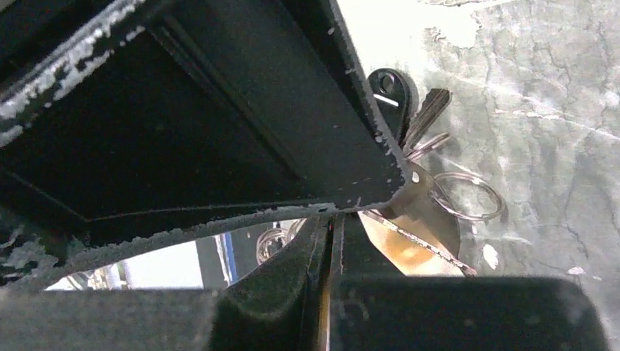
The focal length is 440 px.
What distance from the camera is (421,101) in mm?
158

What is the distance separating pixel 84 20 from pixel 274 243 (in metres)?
0.203

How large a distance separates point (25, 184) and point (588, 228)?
0.135m

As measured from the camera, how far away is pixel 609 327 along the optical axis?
11.9 centimetres

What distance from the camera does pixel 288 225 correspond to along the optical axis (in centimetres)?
24.8

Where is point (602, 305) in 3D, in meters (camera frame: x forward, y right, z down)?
(0.120, 0.086, 0.038)

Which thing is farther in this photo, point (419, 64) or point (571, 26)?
point (419, 64)

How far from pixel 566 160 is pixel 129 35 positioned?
0.383 feet

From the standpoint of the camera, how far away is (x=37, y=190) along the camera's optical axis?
7.4 cm

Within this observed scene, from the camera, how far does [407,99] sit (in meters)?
0.160

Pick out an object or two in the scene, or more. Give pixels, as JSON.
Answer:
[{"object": "keyring", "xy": [467, 195]}]

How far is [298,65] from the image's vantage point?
8.3 cm

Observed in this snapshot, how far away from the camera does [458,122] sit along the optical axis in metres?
0.147

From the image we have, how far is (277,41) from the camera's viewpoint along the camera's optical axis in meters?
0.078

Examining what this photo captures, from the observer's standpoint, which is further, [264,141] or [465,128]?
[465,128]

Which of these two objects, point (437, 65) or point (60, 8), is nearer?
point (60, 8)

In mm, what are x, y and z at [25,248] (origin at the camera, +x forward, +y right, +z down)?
(69, -42, 11)

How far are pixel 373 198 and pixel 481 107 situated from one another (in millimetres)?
57
